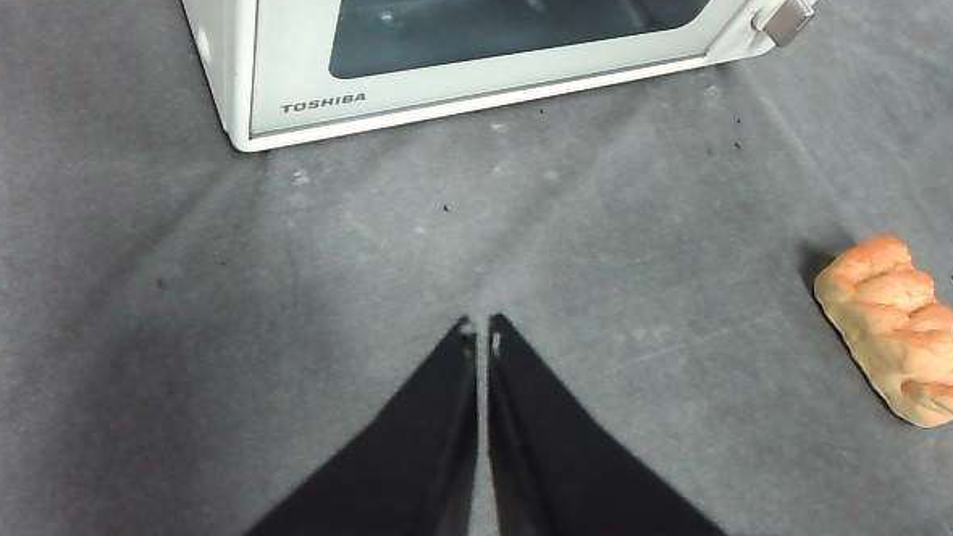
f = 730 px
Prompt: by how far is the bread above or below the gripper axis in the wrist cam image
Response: Seen from the wrist camera, the bread sits off the gripper axis vertically, at 16 centimetres down.

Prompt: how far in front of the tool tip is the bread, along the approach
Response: The fingertips would draw even with the bread after a forward move of 21 centimetres.

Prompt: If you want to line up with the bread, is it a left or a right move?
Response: In the photo, the bread is found to the right of the gripper.

